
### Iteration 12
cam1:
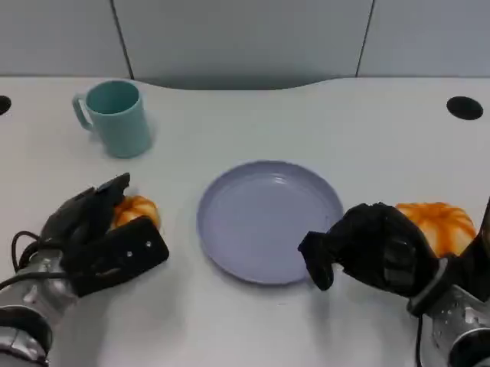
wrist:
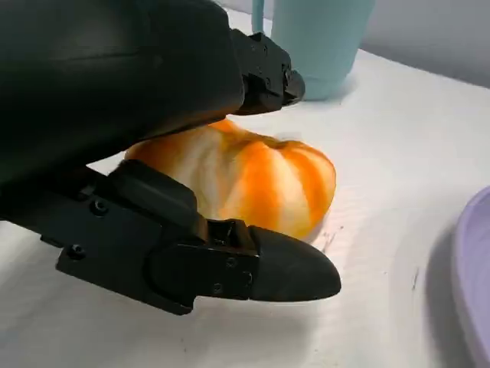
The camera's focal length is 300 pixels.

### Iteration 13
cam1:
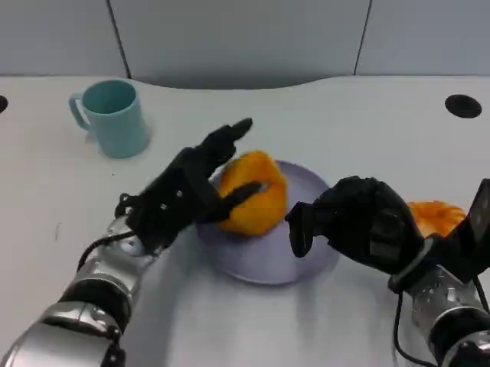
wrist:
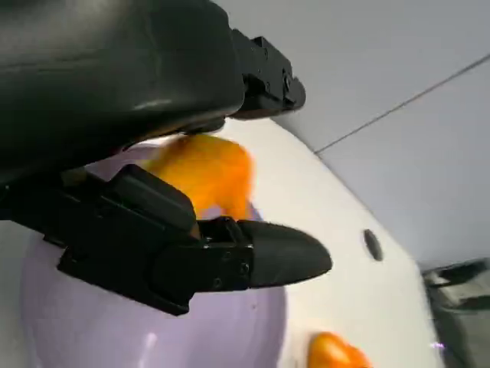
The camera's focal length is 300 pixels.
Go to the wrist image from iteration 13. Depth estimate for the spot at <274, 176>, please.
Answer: 38.1 cm
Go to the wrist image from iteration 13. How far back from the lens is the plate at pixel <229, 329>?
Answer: 23.0 cm
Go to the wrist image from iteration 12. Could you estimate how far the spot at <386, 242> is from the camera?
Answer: 15.7 cm
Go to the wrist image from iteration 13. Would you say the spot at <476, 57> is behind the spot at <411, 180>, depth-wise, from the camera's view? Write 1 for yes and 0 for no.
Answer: 0
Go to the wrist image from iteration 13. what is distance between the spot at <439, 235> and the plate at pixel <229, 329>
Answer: 47.8 cm
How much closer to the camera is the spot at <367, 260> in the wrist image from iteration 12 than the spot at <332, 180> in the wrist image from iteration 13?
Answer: 33.9 cm
